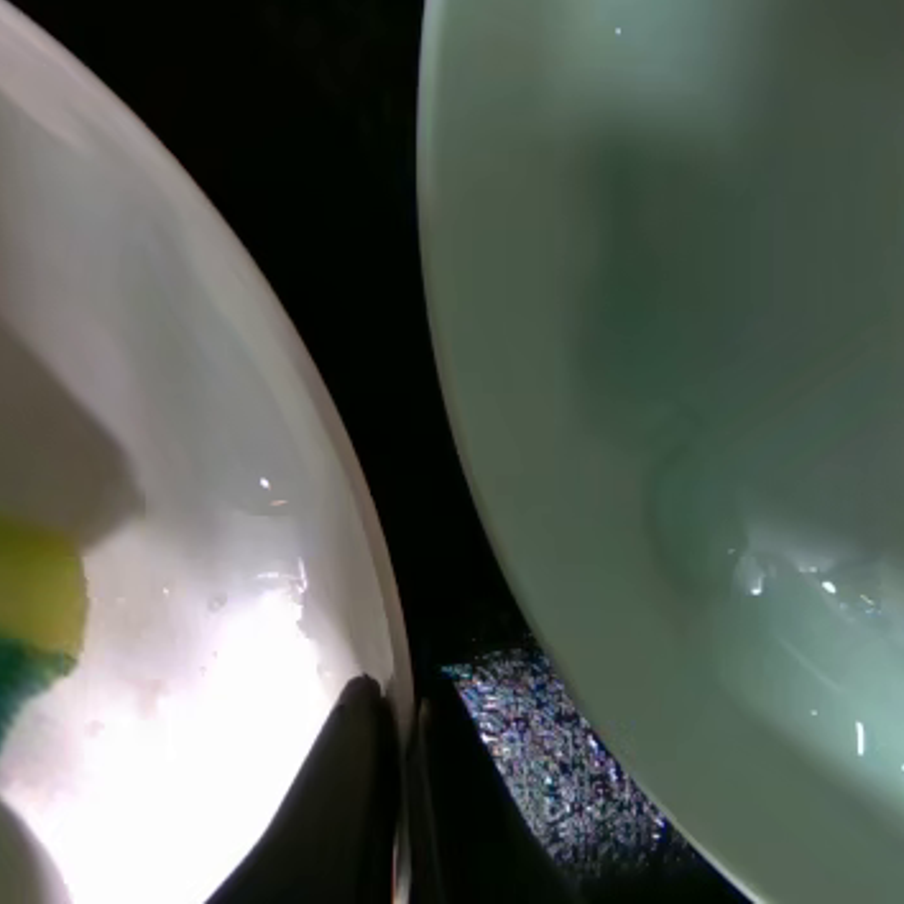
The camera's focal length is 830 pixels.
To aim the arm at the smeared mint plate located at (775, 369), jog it 0.040 meters to the right and 0.043 meters up.
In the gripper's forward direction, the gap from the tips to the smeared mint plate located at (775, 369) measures 0.008 meters.
